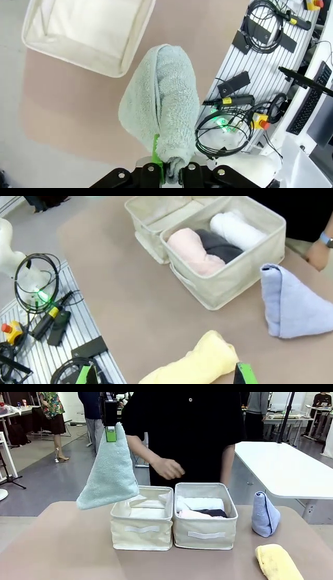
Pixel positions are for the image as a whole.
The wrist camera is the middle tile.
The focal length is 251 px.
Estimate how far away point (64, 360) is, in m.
0.854
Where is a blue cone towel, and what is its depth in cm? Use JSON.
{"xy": [296, 307], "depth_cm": 48.2}
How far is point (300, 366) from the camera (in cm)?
51.1
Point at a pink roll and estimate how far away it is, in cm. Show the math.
Pixel: (189, 249)
Edge pixels: (184, 262), (202, 245)
Span in the image = sqrt((202 - 184)^2 + (262 - 245)^2) = 25 px
True span ≈ 6.6 cm
Depth = focal length * true span / span in the image = 251 * 6.6 / 25 = 66.3 cm
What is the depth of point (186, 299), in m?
0.690
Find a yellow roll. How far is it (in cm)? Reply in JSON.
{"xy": [189, 368], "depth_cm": 50.7}
